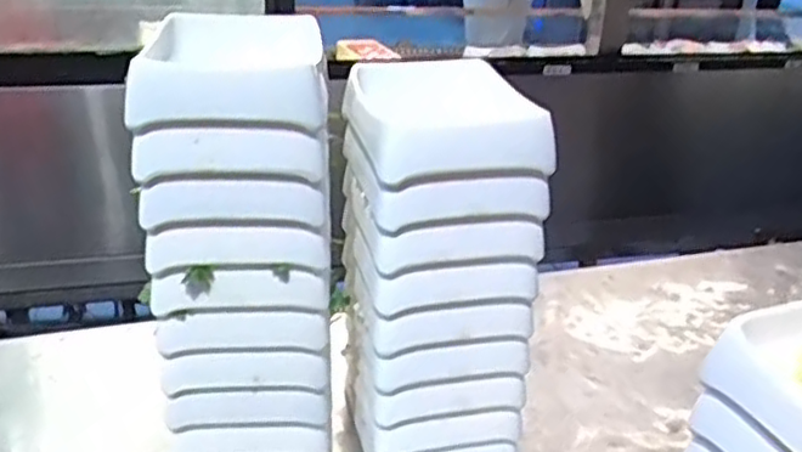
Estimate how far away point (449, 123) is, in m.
0.572
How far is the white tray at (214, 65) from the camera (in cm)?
55.9
